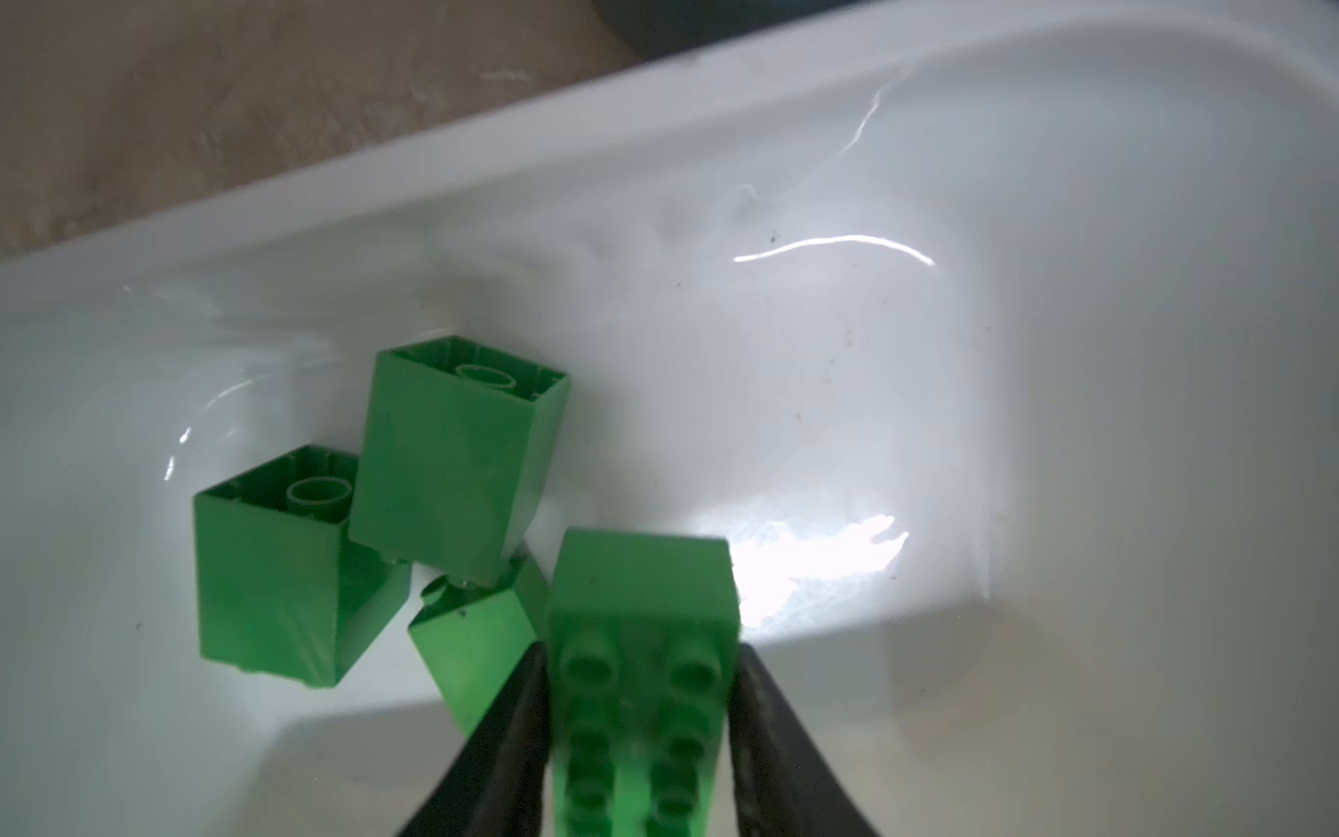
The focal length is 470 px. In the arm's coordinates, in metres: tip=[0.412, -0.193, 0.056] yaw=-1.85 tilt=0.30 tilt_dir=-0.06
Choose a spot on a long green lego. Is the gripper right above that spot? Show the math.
Long green lego: pixel (644, 601)
Where the gripper would land: (641, 675)
Offset right in the picture ~ 0.001 m
Offset up in the picture ~ 0.024 m
Picture right, in the arm's axes = (cos(yaw), sin(yaw)) = (cos(-1.85), sin(-1.85)) = (-0.276, -0.961)
Picture up, in the arm's axes = (-sin(yaw), cos(yaw)) = (0.961, -0.276)
Move = offset right * picture right + offset up * picture up = 0.001 * (-0.276, -0.961) + 0.024 * (0.961, -0.276) = (0.023, -0.008) m
Goal = tip + move = (0.412, -0.193) + (0.023, -0.008) = (0.435, -0.201) m
Distance to move = sqrt(0.023**2 + (-0.008)**2) = 0.024 m
Lined up (within 0.02 m)? 0.024 >= 0.02, so no
